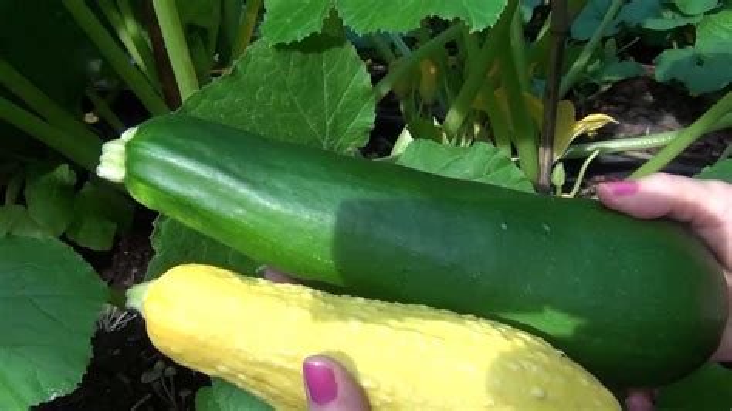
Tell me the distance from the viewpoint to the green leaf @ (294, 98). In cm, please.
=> Close to 84.8 centimeters.
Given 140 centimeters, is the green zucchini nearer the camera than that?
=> yep
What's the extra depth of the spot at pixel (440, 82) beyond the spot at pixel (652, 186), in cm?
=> That's about 33.9 centimeters.
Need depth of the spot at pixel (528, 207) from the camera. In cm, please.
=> 73.4 centimeters, roughly.
